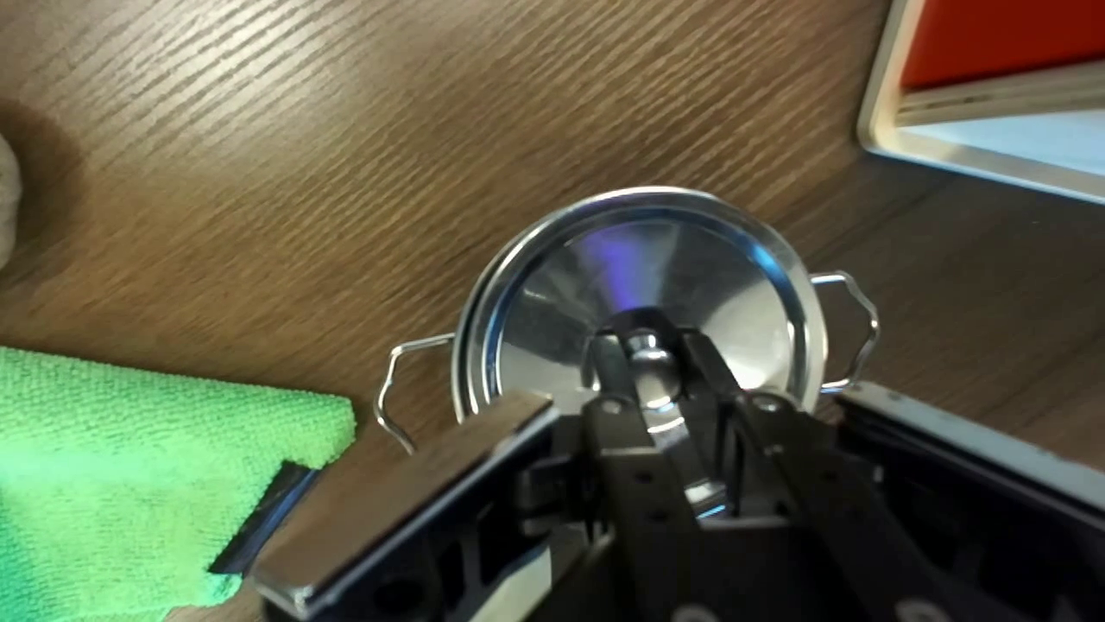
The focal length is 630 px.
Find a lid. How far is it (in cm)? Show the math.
Location: (646, 247)
Opposite edges: (468, 303), (816, 296)
Size in pixels = sqrt((816 - 468)^2 + (303 - 296)^2) = 348 px
Physical size ≈ 9.9 cm
Distance = focal length * physical size / size in pixels = 630 * 9.9 / 348 = 17.9 cm
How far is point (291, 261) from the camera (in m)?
0.20
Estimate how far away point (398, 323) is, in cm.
20.9
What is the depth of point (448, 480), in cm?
10.0
